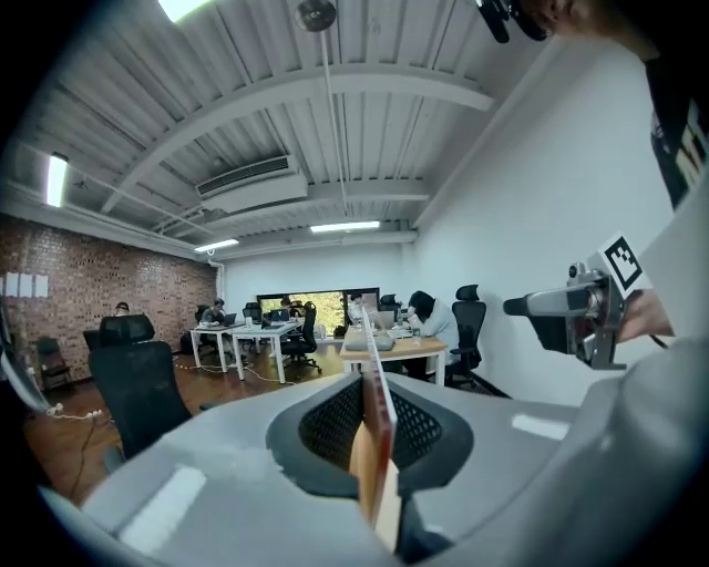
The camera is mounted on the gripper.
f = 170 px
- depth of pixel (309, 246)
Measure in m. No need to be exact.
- approximately 3.6 meters
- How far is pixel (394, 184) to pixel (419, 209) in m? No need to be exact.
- approximately 0.8 meters
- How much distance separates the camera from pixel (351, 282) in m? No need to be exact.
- approximately 4.1 meters
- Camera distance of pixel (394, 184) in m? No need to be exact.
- approximately 2.3 meters
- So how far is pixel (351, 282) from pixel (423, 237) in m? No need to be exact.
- approximately 2.0 meters
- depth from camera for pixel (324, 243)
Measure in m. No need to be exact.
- approximately 3.5 meters
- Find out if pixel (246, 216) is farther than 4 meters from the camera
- nope
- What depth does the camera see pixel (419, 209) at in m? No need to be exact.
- approximately 2.8 meters
